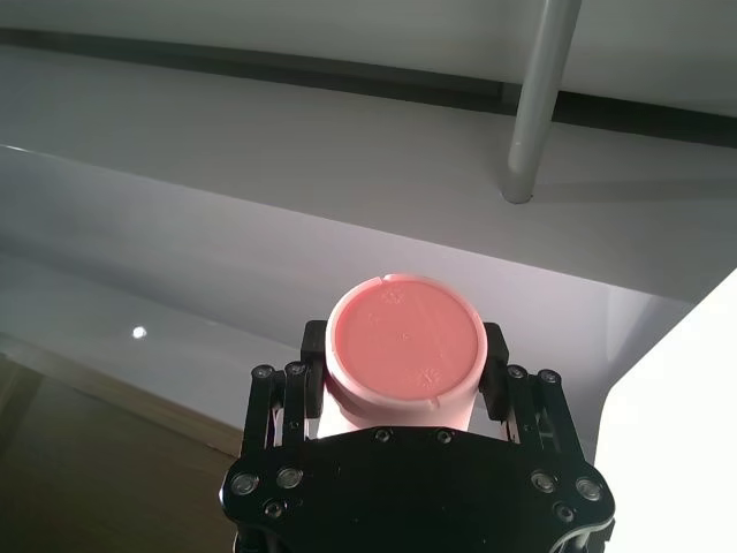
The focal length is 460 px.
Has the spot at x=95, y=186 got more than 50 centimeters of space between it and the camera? yes
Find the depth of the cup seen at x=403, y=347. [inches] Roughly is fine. approximately 6 inches
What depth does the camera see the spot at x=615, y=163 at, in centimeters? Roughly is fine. approximately 78 centimeters
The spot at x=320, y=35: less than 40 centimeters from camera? no
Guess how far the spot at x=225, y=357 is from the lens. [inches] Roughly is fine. approximately 46 inches
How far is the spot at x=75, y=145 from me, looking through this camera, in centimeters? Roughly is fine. approximately 94 centimeters
